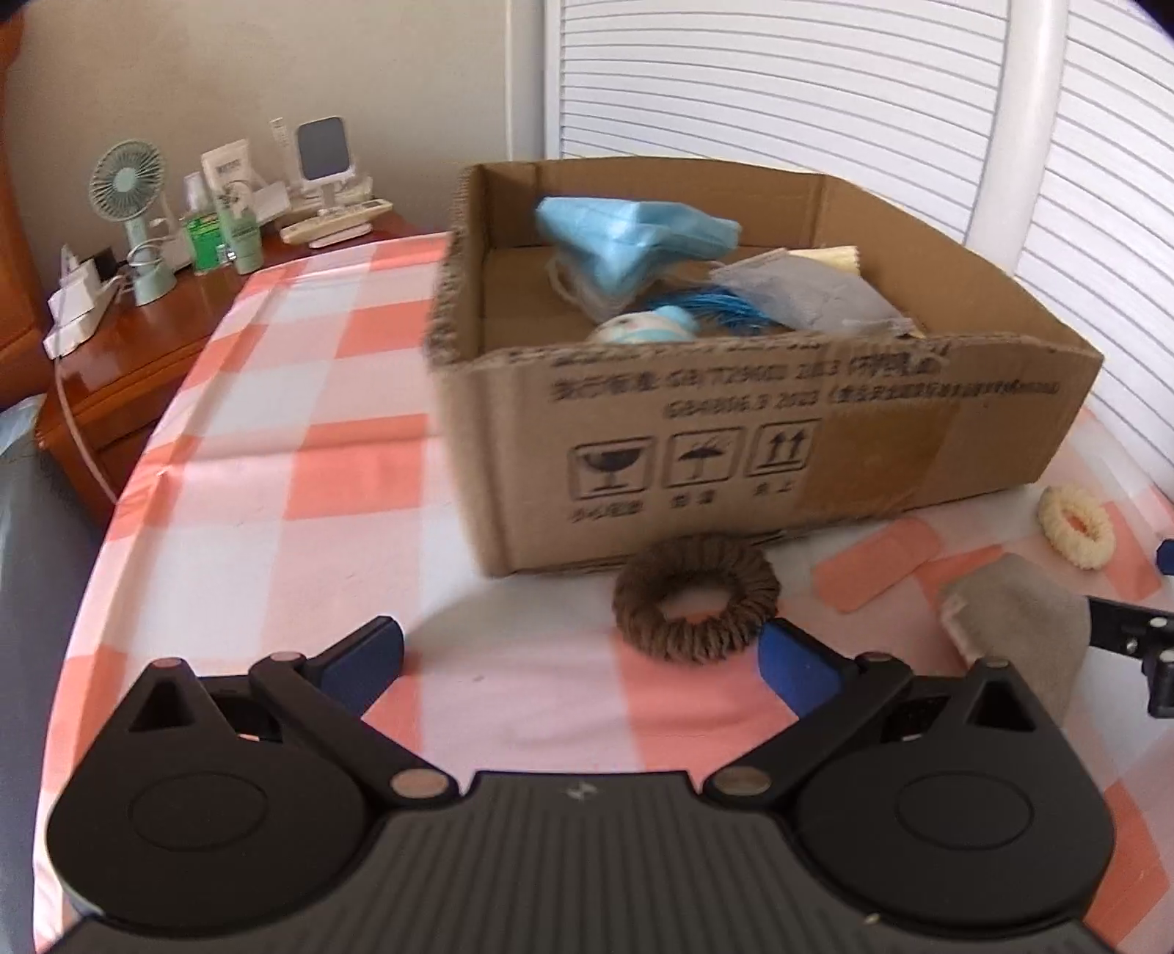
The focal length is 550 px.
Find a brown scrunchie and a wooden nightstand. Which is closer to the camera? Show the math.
Brown scrunchie: pixel (666, 568), depth ≈ 15.6 cm
Wooden nightstand: pixel (128, 372), depth ≈ 36.7 cm
Compare the depths: 15.6 < 36.7
Closer to the camera: brown scrunchie
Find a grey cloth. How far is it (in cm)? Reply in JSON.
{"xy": [1004, 610], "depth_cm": 12.4}
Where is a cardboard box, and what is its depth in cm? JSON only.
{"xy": [580, 452], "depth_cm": 12.8}
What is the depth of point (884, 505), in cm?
17.0
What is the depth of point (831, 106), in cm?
40.8
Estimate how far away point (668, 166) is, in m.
0.30
